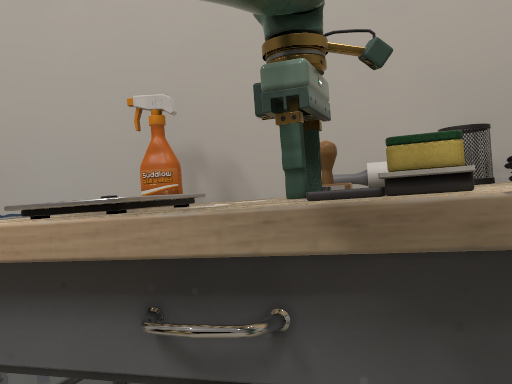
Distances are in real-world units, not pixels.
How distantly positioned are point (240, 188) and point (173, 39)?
0.39 m

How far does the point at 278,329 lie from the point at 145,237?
0.460ft

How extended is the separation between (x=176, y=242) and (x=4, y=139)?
1.10 metres

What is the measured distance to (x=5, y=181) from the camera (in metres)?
1.28

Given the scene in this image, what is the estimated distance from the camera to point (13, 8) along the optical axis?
1.26m

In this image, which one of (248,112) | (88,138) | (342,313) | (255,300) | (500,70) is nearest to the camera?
(342,313)

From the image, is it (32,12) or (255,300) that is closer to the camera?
(255,300)

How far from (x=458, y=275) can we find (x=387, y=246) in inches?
3.13

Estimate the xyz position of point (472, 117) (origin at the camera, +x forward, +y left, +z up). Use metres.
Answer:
(0.888, -0.407, 0.140)

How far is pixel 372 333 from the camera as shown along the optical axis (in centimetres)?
39.0

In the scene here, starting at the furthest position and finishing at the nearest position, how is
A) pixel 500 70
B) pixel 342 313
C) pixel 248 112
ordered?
pixel 248 112 > pixel 500 70 > pixel 342 313

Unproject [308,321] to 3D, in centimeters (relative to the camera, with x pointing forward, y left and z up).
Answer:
(40.8, -4.5, -11.2)

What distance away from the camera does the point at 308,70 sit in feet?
1.45

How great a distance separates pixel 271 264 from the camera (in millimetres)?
418

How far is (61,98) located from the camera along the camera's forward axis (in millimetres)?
1214

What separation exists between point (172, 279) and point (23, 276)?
0.19 metres

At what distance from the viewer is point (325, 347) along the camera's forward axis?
1.323ft

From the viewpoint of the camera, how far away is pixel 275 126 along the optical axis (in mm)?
1020

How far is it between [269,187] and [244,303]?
61.1cm

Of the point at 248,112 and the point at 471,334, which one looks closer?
the point at 471,334

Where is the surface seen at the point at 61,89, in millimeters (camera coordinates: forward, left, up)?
(1214, 501, 264)

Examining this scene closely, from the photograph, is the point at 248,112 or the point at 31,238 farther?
the point at 248,112

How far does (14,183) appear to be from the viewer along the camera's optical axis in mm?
1274
